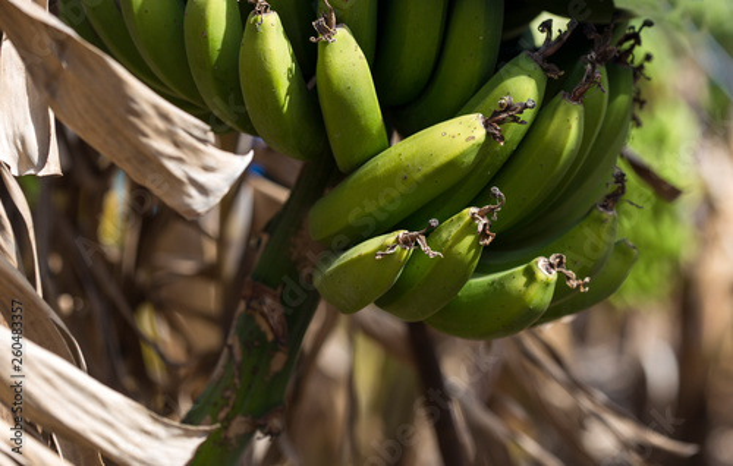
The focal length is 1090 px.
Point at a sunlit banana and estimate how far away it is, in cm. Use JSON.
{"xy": [485, 103], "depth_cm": 63.6}
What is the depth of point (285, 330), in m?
0.684
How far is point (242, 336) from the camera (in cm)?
68.6
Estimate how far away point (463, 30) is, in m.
0.659
